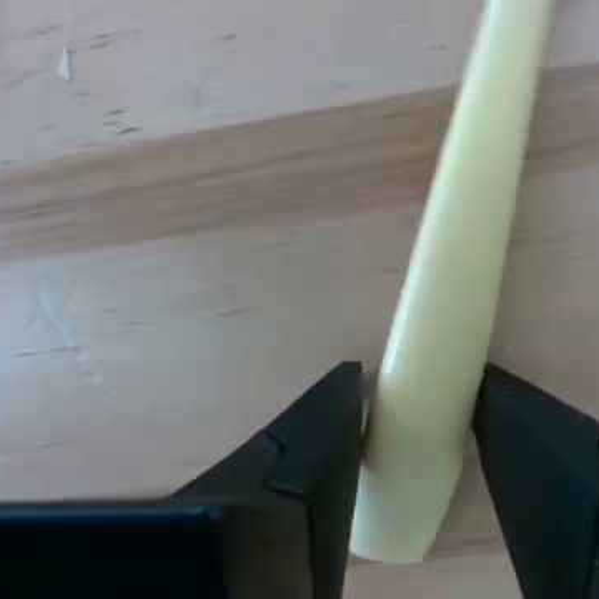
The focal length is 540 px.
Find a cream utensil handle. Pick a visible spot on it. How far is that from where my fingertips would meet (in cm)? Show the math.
Where the fingertips would meet: at (432, 387), depth ≈ 10.9 cm
Cream utensil handle: at (446, 305), depth ≈ 8.8 cm
Ahead = object depth − fingertip depth = 8.8 − 10.9 = -2.1 cm
Right of the fingertips ≈ 0.0 cm
Down from the fingertips ≈ -1.7 cm
Distance = √(ahead² + right² + down²) = √((-2.1)² + 0.0² + (-1.7)²) = 2.7 cm
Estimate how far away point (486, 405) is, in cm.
9.1
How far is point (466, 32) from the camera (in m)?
0.08
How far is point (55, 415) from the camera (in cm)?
10.0
